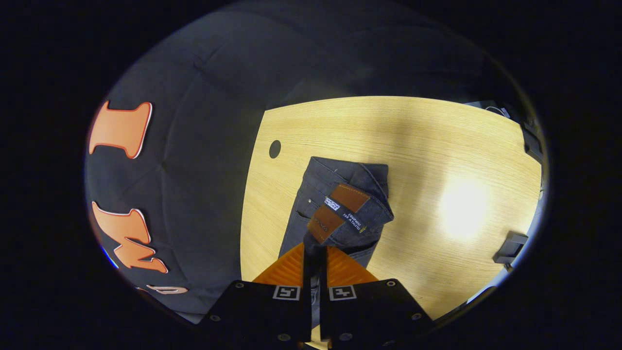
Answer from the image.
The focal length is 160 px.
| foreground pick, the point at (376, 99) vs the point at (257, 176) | The point at (376, 99). |
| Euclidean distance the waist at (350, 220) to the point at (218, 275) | 82.4 cm. |
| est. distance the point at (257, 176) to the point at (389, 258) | 45.2 cm. |
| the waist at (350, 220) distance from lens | 11.9 cm. |
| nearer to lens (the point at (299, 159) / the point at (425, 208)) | The point at (425, 208). |
